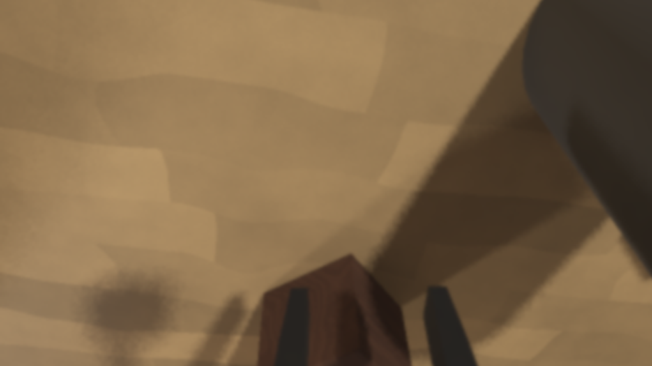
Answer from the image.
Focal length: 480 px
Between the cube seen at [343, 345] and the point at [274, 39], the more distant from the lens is the cube seen at [343, 345].
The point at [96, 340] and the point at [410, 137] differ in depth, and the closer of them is the point at [410, 137].
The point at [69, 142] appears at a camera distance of 178 mm.
